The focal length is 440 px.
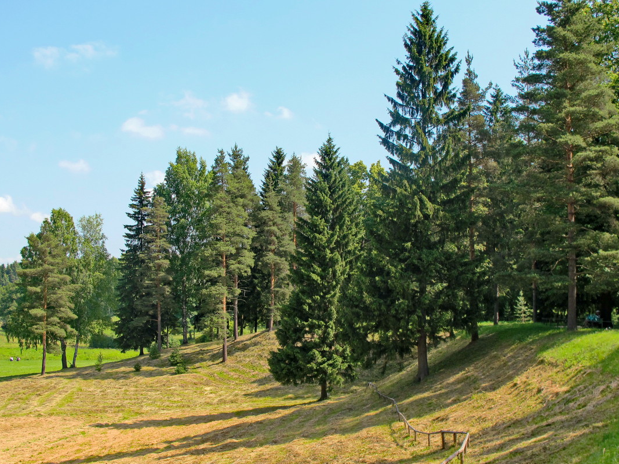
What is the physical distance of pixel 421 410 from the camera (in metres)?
19.3

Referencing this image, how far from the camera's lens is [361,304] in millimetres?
24027

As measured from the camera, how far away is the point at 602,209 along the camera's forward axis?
19.7 meters

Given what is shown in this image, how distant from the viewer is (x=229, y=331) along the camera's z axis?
50339 millimetres

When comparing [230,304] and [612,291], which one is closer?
[612,291]

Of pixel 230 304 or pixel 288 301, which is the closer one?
pixel 288 301

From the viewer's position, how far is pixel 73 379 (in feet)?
148

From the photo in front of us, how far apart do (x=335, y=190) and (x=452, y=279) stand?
11047 millimetres

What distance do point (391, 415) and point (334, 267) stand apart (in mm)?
11061

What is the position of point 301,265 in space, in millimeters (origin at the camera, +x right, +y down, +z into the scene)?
(-520, 2195, 29404)

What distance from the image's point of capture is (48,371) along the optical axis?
53470 millimetres

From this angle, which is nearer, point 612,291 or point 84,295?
point 612,291

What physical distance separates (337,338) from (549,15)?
21.2 m

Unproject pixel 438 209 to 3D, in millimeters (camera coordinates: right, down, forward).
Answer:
(6871, -1205, 23605)

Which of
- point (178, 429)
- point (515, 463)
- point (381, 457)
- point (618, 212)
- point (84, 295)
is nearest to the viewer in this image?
point (515, 463)

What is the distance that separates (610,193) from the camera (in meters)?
20.8

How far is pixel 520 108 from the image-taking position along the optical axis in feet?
70.9

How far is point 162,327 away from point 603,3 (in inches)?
2079

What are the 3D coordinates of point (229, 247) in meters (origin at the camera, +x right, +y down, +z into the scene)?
(-7.83, 1.48, 43.47)

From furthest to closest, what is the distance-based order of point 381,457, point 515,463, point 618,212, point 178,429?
point 178,429 → point 618,212 → point 381,457 → point 515,463

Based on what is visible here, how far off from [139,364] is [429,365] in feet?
104

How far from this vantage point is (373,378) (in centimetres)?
3355

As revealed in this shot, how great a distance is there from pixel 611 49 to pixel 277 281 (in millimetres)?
34501
